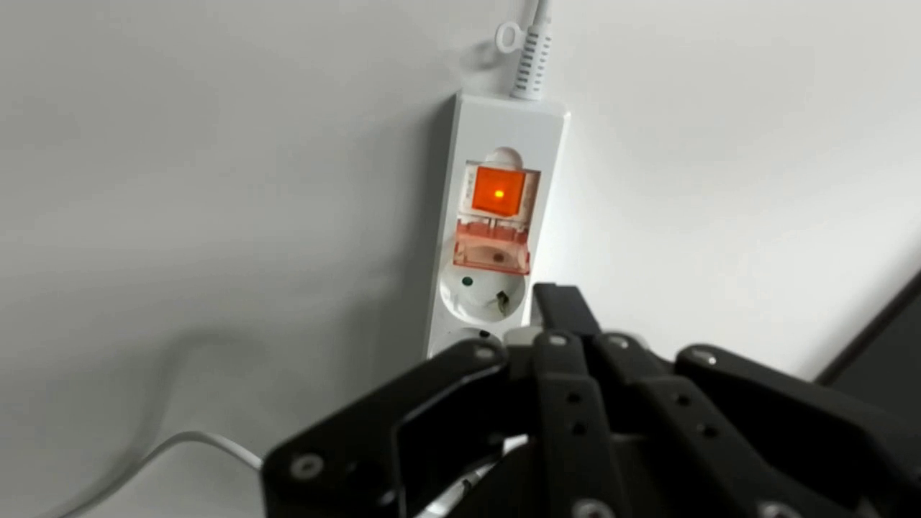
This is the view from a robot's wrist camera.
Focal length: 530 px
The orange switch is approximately twenty-one millimetres in width.
